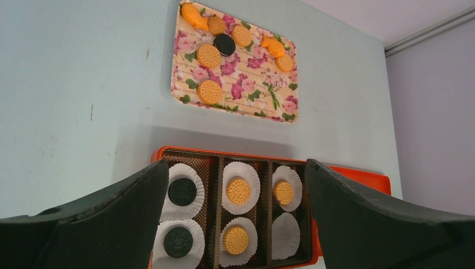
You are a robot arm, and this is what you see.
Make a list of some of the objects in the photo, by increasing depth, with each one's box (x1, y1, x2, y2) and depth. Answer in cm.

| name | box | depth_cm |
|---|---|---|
| black cookie | [164, 227, 193, 258] | 38.4 |
| white paper liner | [160, 164, 205, 222] | 38.9 |
| black cookie | [168, 178, 197, 206] | 40.2 |
| yellow round cookie | [223, 225, 249, 255] | 43.2 |
| white paper liner | [220, 217, 258, 267] | 43.4 |
| yellow round cookie | [226, 178, 251, 205] | 45.2 |
| white paper liner | [222, 162, 260, 215] | 45.5 |
| yellow round cookie | [197, 80, 222, 105] | 45.9 |
| orange toy | [181, 3, 209, 31] | 46.4 |
| yellow round cookie | [197, 44, 221, 68] | 47.0 |
| yellow round cookie | [208, 15, 226, 35] | 49.3 |
| white paper liner | [272, 212, 300, 260] | 49.4 |
| black cookie | [213, 34, 236, 57] | 49.4 |
| yellow round cookie | [273, 180, 294, 205] | 49.5 |
| white paper liner | [272, 165, 302, 212] | 49.8 |
| yellow round cookie | [231, 25, 253, 47] | 52.2 |
| floral tray | [171, 2, 299, 123] | 52.5 |
| orange toy | [262, 36, 285, 58] | 55.6 |
| yellow round cookie | [276, 54, 294, 72] | 57.2 |

